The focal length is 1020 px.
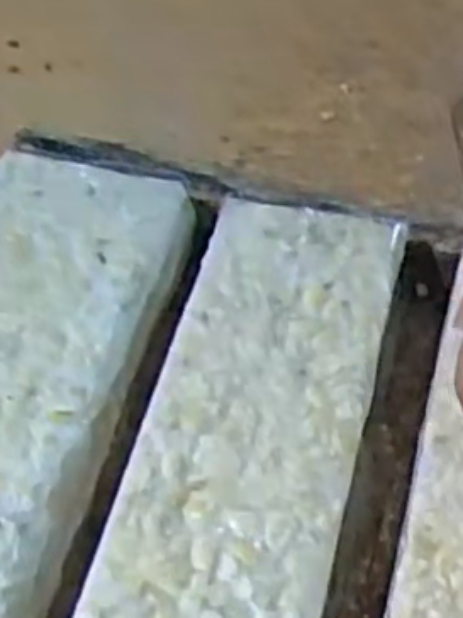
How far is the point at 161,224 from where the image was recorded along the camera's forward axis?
347 mm

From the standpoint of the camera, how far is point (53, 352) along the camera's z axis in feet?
1.033

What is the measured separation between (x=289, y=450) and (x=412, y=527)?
0.139 feet

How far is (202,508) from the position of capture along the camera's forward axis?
0.278 metres

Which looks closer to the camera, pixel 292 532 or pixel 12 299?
pixel 292 532

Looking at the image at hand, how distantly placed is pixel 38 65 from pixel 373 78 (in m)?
0.147

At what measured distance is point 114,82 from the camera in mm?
472

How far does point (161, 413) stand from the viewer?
29.7 cm

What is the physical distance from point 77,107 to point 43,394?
0.640 ft

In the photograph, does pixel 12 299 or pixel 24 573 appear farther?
pixel 12 299

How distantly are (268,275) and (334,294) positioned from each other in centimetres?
2.2

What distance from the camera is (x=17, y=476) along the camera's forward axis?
0.287 m

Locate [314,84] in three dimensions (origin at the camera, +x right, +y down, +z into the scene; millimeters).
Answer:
(37, -95, 455)

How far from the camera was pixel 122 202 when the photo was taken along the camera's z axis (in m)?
0.352

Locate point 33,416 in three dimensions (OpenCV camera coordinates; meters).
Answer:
(-0.057, 0.032, 0.301)

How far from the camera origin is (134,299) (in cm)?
32.8

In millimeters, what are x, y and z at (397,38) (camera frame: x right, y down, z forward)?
(75, -119, 470)

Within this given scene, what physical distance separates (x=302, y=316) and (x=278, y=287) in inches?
0.54

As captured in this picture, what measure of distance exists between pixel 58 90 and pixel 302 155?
11.2 centimetres

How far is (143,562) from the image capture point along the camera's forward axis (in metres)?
0.268
